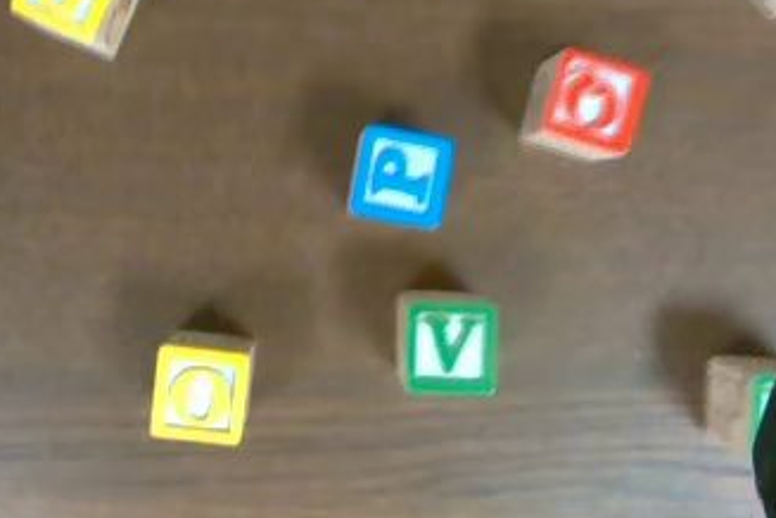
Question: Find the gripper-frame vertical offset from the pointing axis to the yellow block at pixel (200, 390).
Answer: 108mm down.

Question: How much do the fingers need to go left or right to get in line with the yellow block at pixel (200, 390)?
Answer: 43mm to the left.

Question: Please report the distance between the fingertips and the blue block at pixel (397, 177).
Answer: 170mm.

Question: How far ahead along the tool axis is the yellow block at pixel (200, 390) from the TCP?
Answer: 127mm.

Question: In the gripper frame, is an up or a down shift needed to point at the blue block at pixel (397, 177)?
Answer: Down.

